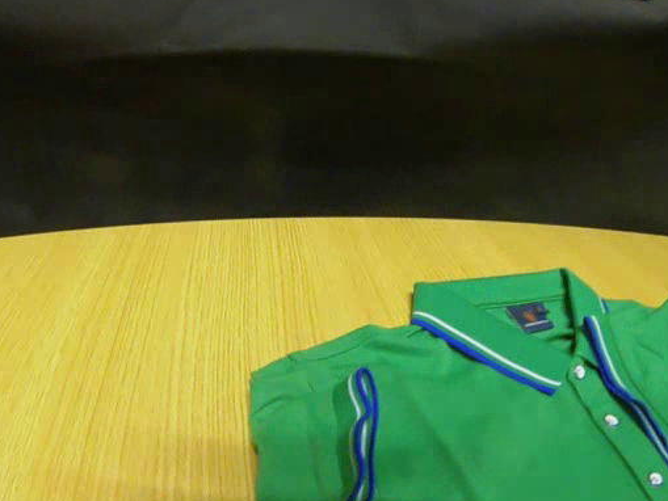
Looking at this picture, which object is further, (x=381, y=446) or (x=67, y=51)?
(x=67, y=51)

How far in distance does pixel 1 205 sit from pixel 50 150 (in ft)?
0.278

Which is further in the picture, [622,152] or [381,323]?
[622,152]

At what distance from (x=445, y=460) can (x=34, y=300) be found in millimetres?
291

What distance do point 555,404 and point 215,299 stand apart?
0.225 m

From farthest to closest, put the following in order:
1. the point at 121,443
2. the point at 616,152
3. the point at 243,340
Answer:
the point at 616,152, the point at 243,340, the point at 121,443

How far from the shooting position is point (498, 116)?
35.7 centimetres

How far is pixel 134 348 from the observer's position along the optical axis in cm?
21.9

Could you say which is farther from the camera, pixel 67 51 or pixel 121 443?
pixel 67 51

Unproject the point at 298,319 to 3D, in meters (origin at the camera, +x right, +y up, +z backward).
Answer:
(-0.022, -0.048, -0.253)

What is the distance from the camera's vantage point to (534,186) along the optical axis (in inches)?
16.13

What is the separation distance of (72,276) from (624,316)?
0.424 m

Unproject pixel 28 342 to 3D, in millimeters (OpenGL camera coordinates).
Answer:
(-193, -58, -209)

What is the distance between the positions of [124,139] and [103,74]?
0.069m

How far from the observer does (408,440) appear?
180 mm

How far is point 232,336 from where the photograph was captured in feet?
0.775

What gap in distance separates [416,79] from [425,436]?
30.5 cm

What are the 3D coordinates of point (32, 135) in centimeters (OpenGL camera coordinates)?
(-25.0, 12.8, -28.3)

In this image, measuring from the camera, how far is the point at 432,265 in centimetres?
32.2

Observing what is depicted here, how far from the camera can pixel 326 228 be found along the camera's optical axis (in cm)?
35.3

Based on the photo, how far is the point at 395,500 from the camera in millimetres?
149

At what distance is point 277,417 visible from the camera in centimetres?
18.4

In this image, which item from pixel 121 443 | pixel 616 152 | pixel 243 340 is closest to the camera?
pixel 121 443
